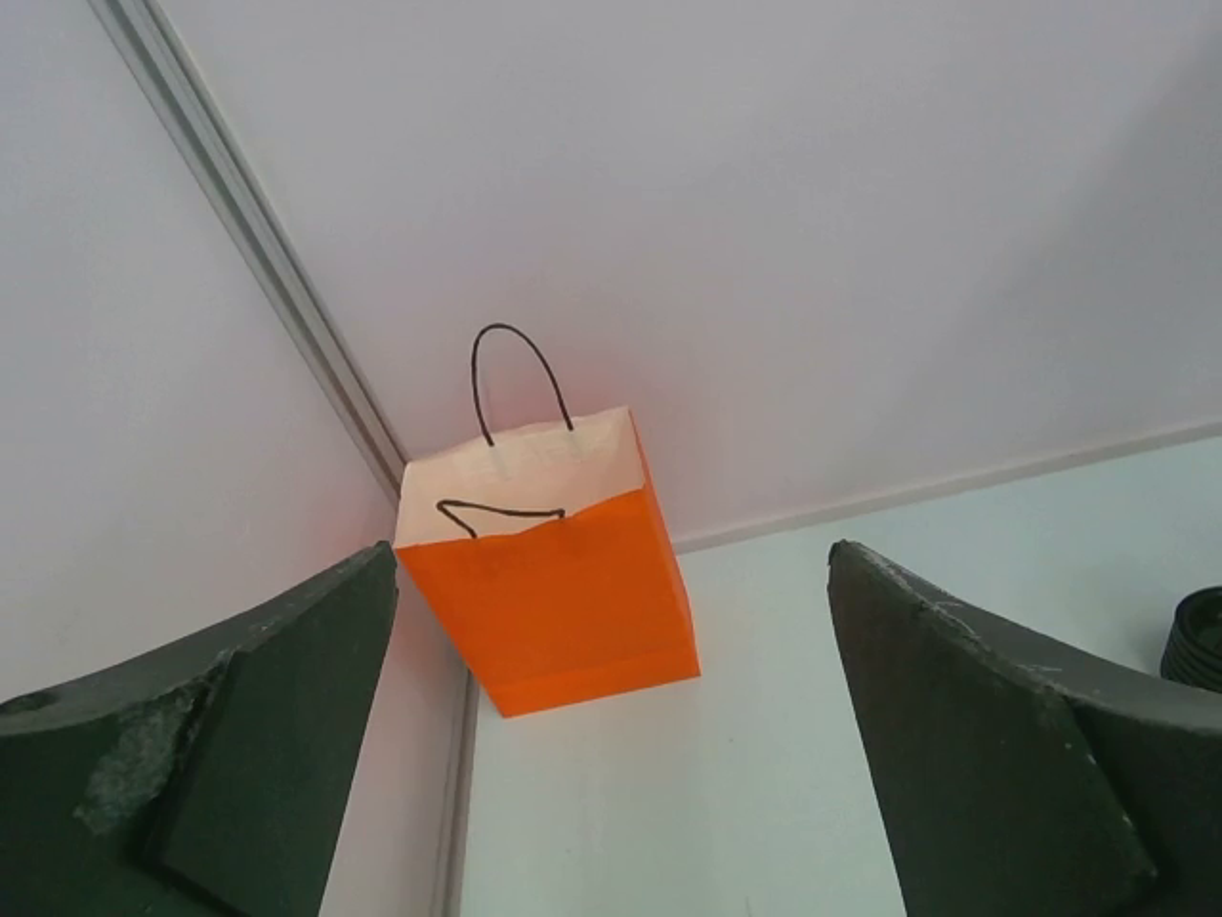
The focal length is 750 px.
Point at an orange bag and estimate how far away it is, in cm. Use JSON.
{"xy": [531, 543], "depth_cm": 58.5}
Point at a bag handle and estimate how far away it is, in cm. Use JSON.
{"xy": [499, 325], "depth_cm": 70.2}
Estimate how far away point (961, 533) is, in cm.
78.8
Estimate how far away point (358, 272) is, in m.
0.66
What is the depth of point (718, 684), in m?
0.73
